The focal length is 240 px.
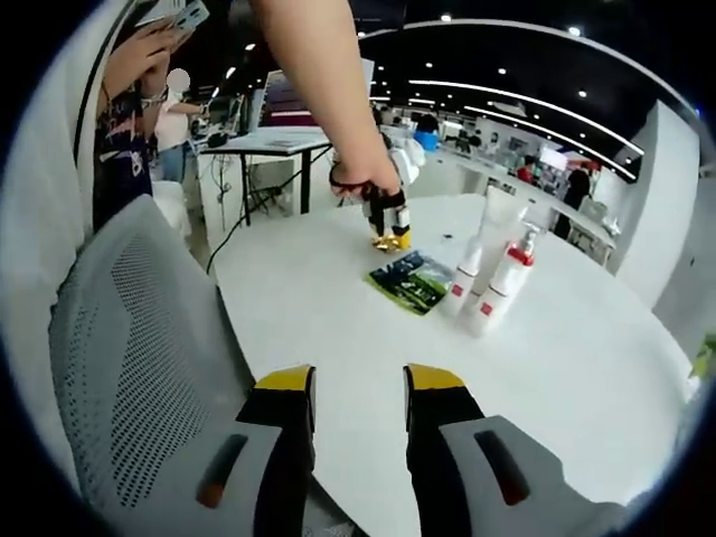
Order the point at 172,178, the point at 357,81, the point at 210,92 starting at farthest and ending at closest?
the point at 210,92 > the point at 172,178 > the point at 357,81

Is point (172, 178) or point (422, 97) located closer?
point (172, 178)

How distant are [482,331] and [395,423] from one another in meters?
0.174

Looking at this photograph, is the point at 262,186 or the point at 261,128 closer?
the point at 261,128

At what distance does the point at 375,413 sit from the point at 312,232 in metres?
0.380

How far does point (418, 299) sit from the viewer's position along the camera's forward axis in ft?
1.127

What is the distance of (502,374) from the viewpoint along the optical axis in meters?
0.238

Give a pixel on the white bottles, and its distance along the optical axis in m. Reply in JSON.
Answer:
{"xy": [492, 285], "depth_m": 0.255}

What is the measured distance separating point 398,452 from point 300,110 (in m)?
0.812

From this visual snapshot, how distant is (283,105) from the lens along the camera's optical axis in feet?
2.014

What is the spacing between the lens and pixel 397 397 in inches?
8.39

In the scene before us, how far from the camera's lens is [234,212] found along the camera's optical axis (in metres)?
1.647

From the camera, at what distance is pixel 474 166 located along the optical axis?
2.566 m

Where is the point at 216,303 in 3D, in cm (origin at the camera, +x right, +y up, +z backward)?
(-20.3, -5.6, -28.8)

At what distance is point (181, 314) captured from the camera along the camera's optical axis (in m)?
0.198

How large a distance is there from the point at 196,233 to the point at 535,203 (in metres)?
3.190

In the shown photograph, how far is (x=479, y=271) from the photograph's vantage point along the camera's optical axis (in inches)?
11.47

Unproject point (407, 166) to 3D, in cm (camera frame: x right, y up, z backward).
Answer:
(7.5, 15.3, -34.2)
